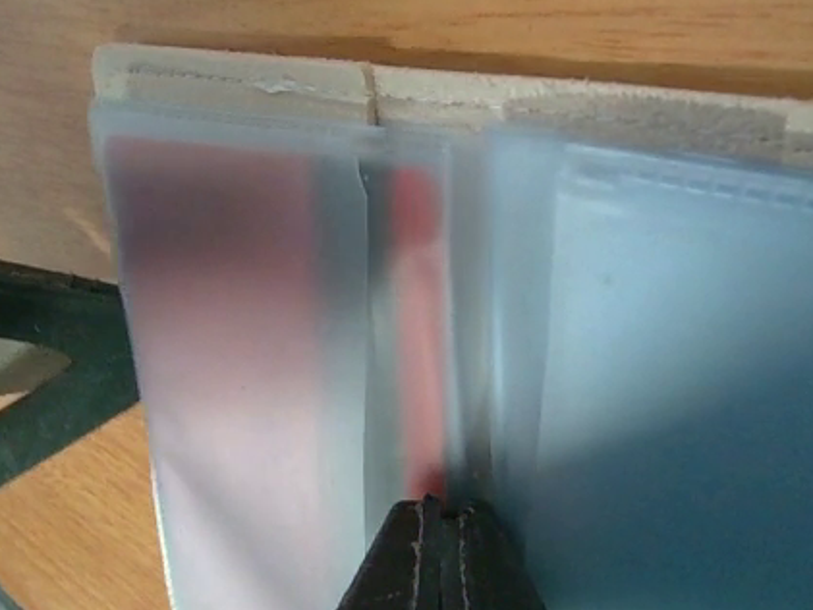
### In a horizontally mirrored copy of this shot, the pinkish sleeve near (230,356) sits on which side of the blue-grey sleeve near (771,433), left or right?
Right

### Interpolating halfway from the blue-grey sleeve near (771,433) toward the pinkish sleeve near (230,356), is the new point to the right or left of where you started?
Left

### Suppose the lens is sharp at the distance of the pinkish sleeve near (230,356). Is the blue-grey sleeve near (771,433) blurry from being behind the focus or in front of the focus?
In front of the focus

